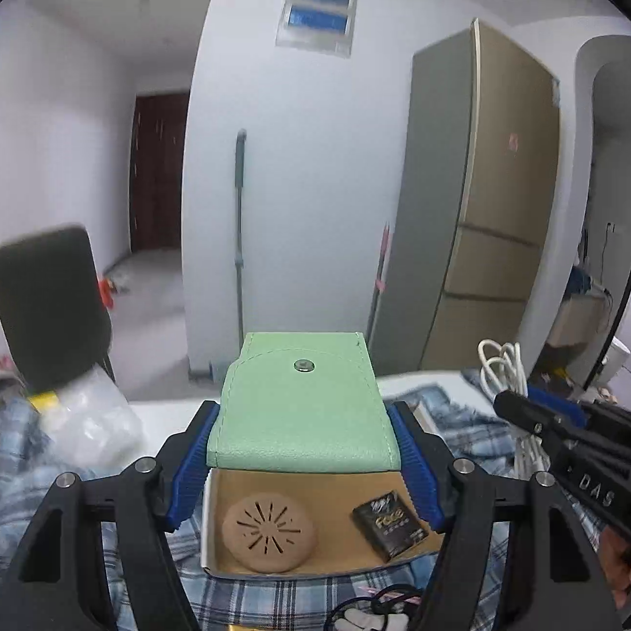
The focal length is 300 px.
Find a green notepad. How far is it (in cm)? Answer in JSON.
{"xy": [300, 397], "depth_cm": 12.1}
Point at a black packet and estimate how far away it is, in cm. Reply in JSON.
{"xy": [384, 520], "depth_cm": 22.4}
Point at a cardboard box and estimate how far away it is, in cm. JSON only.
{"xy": [327, 496], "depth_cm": 26.6}
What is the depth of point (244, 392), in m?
0.123
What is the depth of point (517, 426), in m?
0.138
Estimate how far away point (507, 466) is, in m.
0.292
